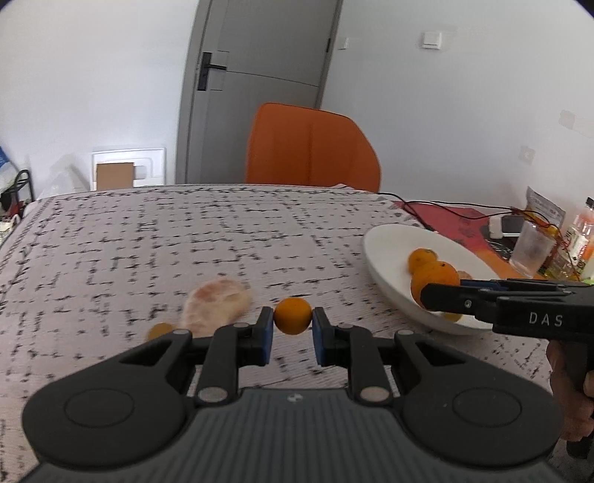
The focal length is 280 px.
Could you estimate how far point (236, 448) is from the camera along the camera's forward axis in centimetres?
4.2

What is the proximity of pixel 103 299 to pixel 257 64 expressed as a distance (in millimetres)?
1632

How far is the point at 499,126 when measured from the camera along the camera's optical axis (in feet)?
2.227

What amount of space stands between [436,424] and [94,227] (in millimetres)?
382

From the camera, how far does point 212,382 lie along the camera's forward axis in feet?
0.210

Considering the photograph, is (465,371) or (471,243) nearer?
(465,371)

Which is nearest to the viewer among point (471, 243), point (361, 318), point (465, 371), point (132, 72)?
point (465, 371)

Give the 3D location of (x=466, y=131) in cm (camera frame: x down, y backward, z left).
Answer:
(-43.1, -81.5, -63.5)

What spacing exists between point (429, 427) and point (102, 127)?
5.817 ft

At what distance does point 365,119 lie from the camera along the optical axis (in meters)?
1.317

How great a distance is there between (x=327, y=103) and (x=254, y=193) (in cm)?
142.3

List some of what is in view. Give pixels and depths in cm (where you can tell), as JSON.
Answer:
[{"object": "plate", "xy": [387, 253], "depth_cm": 33.4}, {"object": "orange chair", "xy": [311, 145], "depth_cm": 81.9}, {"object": "small yellowish fruit", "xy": [160, 330]}, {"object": "glass", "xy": [530, 253]}, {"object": "black cable", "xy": [446, 207]}]

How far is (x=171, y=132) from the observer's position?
1.401 m

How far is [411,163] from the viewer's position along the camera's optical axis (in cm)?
109.1

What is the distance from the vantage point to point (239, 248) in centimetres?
30.9

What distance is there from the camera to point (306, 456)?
41 mm

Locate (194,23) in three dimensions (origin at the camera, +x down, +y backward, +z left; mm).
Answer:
(-1245, -1074, 557)

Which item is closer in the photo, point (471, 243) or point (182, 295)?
point (182, 295)
